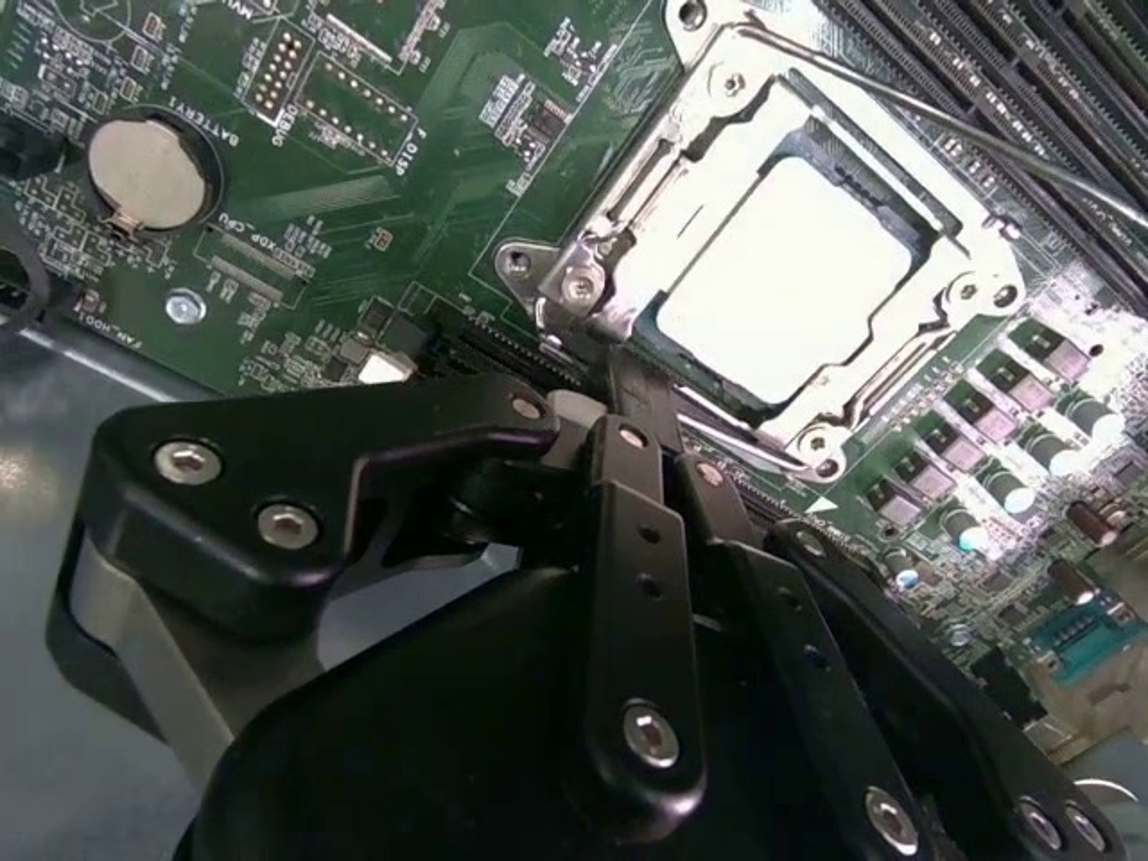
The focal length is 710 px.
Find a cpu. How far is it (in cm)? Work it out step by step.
Position in the image: (802, 278)
Opposite edges: (719, 373), (859, 203)
Apparent size = sqrt((859 - 719)**2 + (373 - 203)**2) = 220 px
True size ~ 4.4 cm
Distance = focal length * true size / apparent size = 710 * 4.4 / 220 = 14.2 cm
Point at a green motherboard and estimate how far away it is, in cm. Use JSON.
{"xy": [447, 108], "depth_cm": 13.3}
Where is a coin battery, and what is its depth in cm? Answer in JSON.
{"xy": [144, 171], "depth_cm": 12.9}
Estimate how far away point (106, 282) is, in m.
0.145
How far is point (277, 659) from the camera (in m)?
0.070
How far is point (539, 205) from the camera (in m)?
0.144
